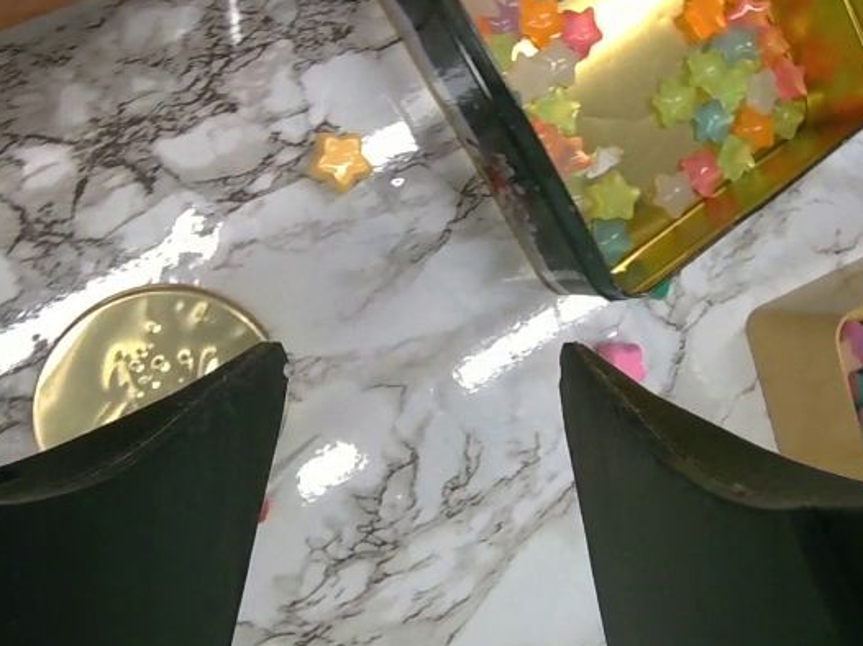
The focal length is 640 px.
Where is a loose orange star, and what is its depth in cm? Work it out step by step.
Location: (338, 161)
Opposite edges: (310, 163), (369, 163)
Size in pixels = 369 − 310 = 59 px
Actual size ≈ 2.2 cm
Depth = focal length × actual size / size in pixels = 640 × 2.2 / 59 = 23.9 cm
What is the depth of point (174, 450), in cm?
9.0
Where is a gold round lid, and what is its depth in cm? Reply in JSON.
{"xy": [128, 353], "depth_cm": 22.0}
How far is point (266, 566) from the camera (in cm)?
24.6
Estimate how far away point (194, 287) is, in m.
0.235
